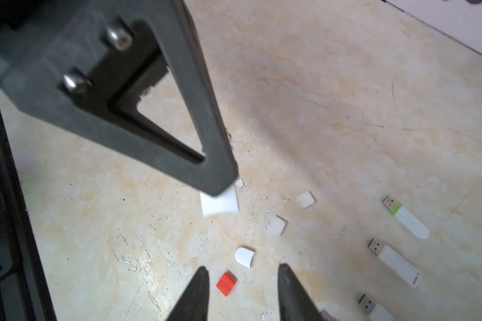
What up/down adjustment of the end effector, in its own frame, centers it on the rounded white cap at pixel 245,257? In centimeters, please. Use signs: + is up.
-10.4

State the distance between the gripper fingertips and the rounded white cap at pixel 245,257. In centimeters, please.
14.2

